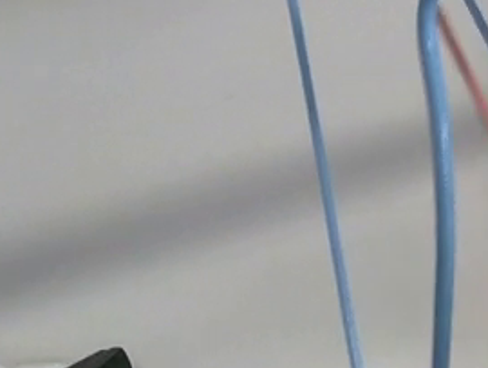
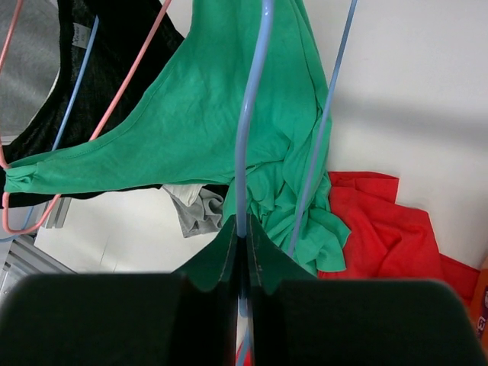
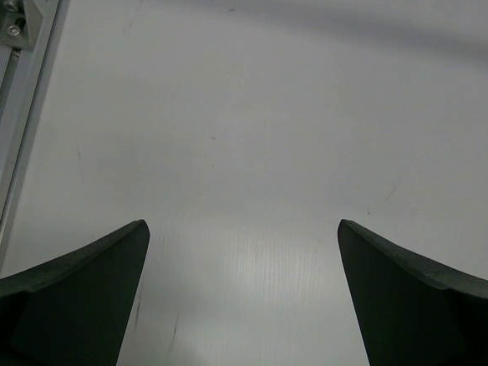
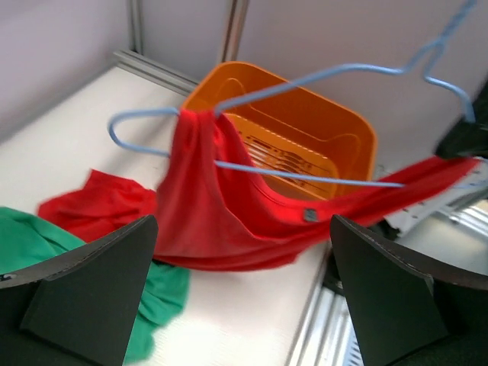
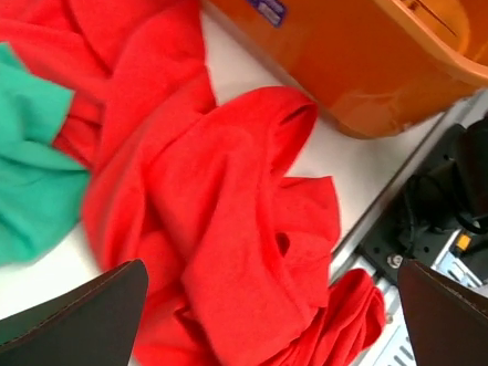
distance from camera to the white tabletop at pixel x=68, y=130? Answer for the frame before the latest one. approximately 0.671 m
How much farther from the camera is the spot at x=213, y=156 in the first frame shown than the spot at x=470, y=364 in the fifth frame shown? 0.476 m
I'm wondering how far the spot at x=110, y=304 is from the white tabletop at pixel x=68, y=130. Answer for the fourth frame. approximately 0.692 m
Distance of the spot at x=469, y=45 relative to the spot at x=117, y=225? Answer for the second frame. approximately 0.688 m
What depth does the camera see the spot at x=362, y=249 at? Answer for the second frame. approximately 0.425 m
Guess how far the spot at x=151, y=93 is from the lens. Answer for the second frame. approximately 0.318 m
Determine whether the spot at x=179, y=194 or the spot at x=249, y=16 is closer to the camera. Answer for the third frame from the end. the spot at x=179, y=194
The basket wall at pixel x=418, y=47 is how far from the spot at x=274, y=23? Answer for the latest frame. approximately 0.133 m
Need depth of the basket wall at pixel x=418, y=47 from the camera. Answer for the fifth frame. approximately 0.290 m
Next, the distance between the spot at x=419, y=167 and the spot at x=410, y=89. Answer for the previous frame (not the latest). approximately 0.449 m
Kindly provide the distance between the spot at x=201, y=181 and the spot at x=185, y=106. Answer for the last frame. approximately 0.061 m
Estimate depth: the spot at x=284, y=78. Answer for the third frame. approximately 0.429 m
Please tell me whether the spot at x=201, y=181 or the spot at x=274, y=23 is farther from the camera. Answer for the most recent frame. the spot at x=274, y=23
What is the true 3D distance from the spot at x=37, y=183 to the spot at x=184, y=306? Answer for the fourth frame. approximately 0.383 m
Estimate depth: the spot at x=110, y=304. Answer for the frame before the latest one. approximately 0.101 m
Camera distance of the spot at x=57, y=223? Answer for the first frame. approximately 0.537 m
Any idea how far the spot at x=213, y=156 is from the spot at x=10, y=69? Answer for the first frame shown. approximately 0.166 m
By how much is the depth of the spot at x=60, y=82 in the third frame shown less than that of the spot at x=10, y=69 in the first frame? 0.202 m
